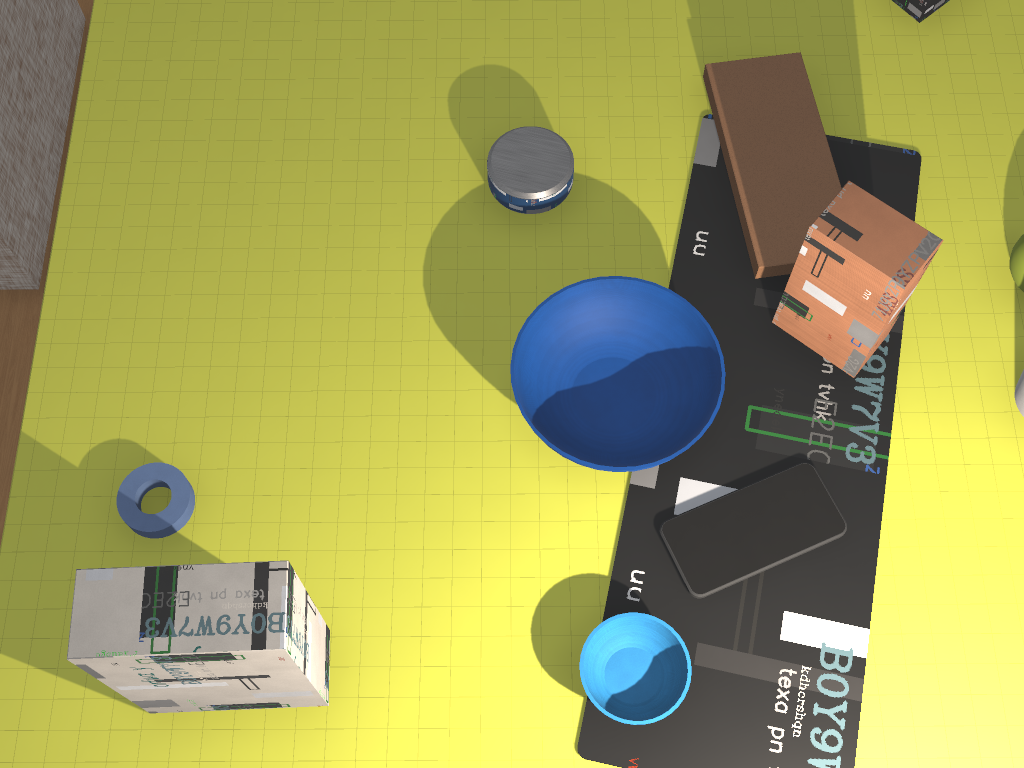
Find the real distance, not the image one, between the can at (530,169) and the phone at (752,529).
0.41 metres.
Please tell me the depth of the bowl at (635,668) as seen from the camera.
1.05 metres.
Less than 3 metres from the camera: is that where the can at (530,169) is?
Yes.
Which is farther away in this picture, the spot at (763,96) or the phone at (752,529)?
The spot at (763,96).
Please tell me the depth of the spot at (59,629) as seen from the camera.
1.07 metres.
Give me the range from the camera to the box at (772,154).
1.24 metres.
